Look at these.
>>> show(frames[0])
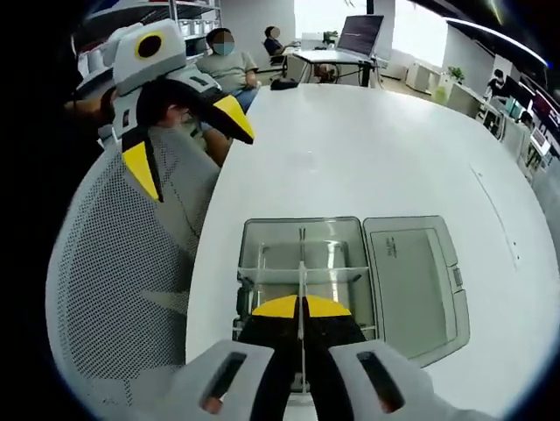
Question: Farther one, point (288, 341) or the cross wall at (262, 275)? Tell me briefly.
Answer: The cross wall at (262, 275) is further.

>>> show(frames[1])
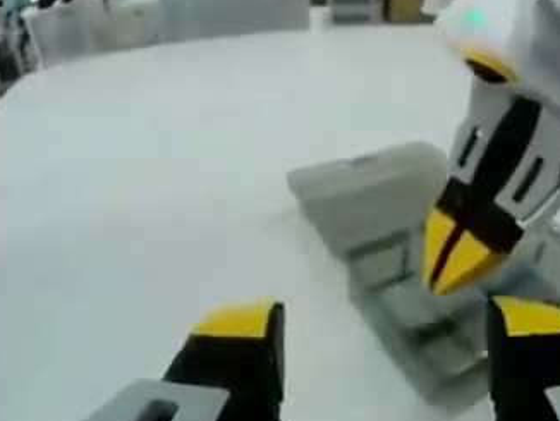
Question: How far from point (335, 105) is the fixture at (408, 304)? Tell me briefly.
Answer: It's about 0.394 m.

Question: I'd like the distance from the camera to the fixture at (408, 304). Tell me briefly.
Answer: That's 0.265 m.

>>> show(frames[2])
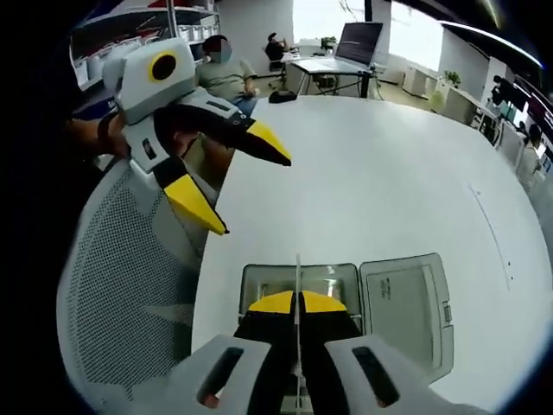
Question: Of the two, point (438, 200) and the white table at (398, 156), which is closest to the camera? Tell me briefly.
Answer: Point (438, 200) is nearer the lens.

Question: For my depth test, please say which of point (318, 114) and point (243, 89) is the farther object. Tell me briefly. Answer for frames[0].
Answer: My answer is point (243, 89).

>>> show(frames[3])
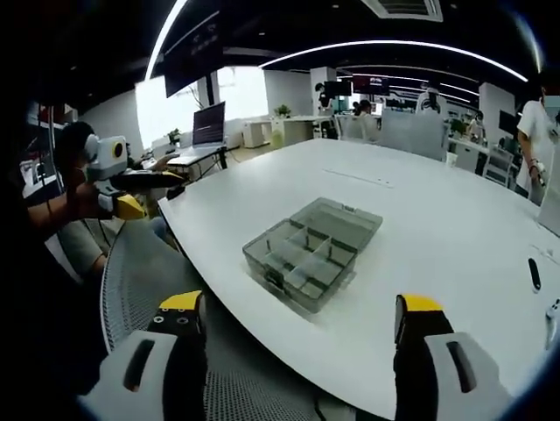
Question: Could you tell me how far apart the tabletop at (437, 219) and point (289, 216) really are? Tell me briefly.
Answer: ~0.412 m

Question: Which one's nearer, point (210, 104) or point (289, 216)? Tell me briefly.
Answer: Point (289, 216) is closer.

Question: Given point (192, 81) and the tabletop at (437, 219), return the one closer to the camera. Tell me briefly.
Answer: That would be the tabletop at (437, 219).

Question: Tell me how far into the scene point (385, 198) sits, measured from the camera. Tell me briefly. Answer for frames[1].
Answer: The camera is 0.329 m from point (385, 198).

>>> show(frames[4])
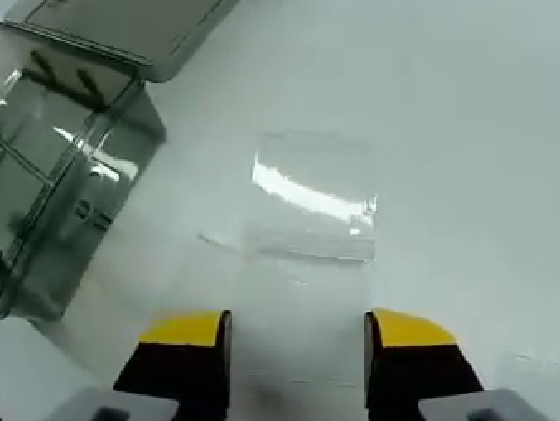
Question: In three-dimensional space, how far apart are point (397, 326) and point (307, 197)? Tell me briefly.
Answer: I get 0.075 m.

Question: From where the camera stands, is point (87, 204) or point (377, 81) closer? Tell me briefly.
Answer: Looks like point (87, 204).

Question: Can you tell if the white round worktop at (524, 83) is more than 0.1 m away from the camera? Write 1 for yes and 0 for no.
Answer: 1

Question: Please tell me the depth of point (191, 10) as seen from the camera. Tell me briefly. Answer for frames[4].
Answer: That's 0.176 m.

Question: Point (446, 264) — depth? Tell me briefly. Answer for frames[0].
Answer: I'd estimate 0.159 m.

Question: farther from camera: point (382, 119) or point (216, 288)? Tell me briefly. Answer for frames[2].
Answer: Point (382, 119), by depth.

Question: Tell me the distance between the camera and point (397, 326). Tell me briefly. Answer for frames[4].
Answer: 0.095 m or so.

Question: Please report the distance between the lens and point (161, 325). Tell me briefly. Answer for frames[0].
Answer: It's 0.158 m away.

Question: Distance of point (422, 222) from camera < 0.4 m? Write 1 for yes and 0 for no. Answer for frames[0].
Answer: 1

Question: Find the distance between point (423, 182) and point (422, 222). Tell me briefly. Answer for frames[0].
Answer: 0.132 m

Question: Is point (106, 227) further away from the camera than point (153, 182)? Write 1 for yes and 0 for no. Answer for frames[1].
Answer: 0

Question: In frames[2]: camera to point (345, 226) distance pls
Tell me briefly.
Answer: It's roughly 0.259 m from the lens.

